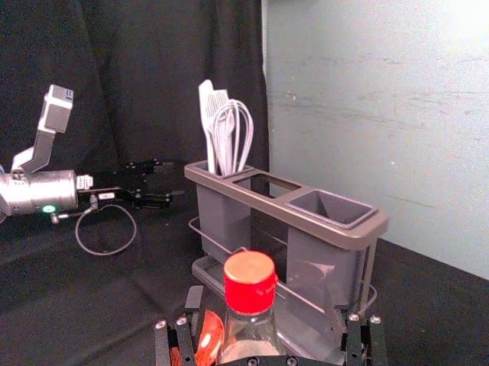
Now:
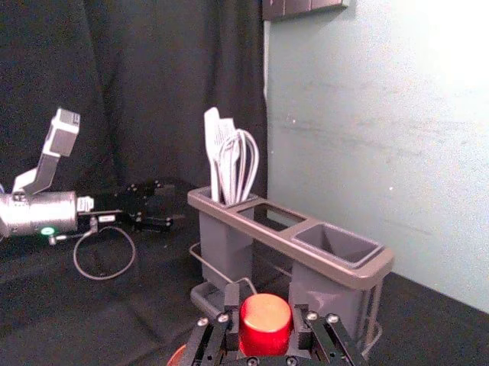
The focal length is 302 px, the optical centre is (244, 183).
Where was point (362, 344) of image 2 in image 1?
[358, 305]
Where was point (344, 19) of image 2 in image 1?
out of view
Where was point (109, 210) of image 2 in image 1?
[108, 187]
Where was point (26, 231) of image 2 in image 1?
[27, 209]
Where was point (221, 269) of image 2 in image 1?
[220, 241]
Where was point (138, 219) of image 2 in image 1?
[137, 196]
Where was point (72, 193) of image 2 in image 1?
[71, 171]
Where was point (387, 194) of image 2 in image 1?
[389, 168]
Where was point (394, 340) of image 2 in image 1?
[392, 306]
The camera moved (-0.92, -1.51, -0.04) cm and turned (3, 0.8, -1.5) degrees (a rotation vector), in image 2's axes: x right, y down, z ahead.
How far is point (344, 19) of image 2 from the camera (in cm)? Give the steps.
Same point in image 1: out of view, so can't triangulate
Depth by eye ≈ 73.9 cm
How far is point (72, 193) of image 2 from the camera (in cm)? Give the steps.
Same point in image 1: (71, 171)
Lens distortion: small
Corrected for the turn = (71, 171) rotated by (-3, -0.8, 1.5) degrees = (66, 182)
Parallax in y = 182 − 193 = -11 px
Pixels from centre = 182 − 183 = -1 px
Depth = (focal length × move down − pixels from centre × move ahead) ÷ parallax = (302 × (-1.51) − (-1) × (-0.04)) ÷ (-11) = (-456.02 − 0.04) ÷ (-11) = -456.06 ÷ (-11) = 41.5 cm
